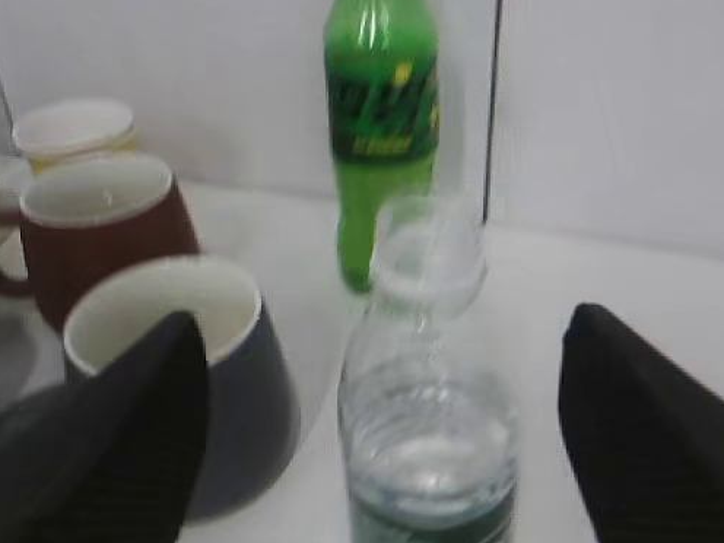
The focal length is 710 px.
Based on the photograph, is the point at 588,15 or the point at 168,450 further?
the point at 588,15

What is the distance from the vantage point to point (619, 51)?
40.7 centimetres

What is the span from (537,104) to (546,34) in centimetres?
4.4

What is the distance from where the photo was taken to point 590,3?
0.40 m

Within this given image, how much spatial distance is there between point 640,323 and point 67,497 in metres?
0.33

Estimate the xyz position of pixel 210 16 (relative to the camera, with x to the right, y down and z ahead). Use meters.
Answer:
(-0.103, -0.173, 0.483)

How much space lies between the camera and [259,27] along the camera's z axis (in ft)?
1.56

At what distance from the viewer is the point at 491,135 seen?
461mm

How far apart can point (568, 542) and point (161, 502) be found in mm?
195

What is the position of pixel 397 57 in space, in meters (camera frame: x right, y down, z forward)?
(0.017, -0.101, 0.332)

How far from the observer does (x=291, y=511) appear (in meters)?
0.28

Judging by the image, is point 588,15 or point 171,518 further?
point 588,15

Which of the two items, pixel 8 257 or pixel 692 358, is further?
pixel 8 257

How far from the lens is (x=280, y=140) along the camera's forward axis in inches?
20.45

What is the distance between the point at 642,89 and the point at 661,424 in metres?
0.37

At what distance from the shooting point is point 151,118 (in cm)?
55.3

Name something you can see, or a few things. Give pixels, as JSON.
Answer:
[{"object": "cestbon", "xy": [429, 435]}]

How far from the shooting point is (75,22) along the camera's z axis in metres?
0.53
